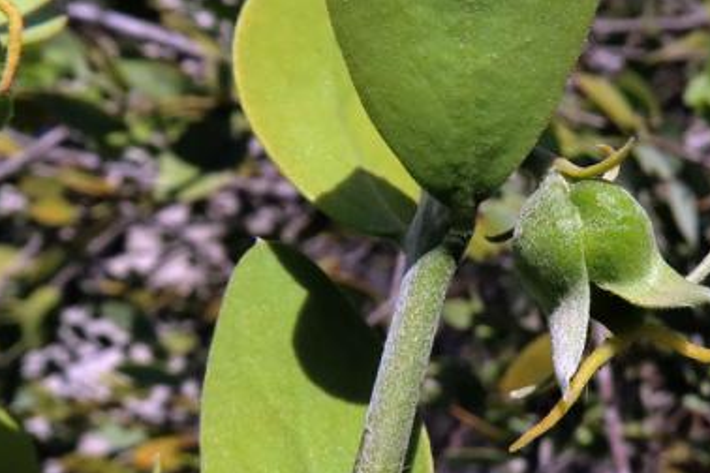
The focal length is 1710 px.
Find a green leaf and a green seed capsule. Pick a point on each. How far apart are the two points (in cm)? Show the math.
Green leaf: pixel (314, 98), depth ~ 14.6 cm
Green seed capsule: pixel (556, 271), depth ~ 12.4 cm
Offset in the image plane ~ 2.4 cm
Depth offset = 14.6 - 12.4 = 2.2 cm
Total distance = sqrt(offset in the image plane**2 + depth offset**2) = sqrt(2.4**2 + 2.2**2) = 3.3 cm
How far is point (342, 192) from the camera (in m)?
0.143
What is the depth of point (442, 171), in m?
0.121
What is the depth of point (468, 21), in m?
0.121
